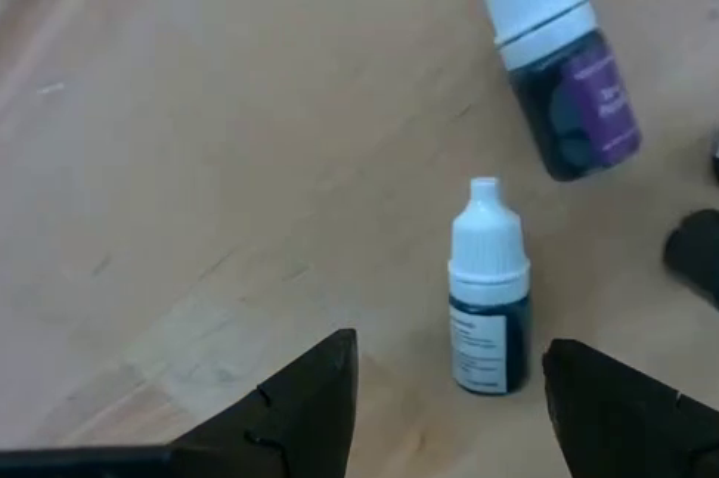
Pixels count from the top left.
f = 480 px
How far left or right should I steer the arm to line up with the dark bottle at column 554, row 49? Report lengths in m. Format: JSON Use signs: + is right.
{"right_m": 0.015}

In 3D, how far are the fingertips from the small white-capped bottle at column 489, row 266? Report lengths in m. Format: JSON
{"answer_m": 0.023}

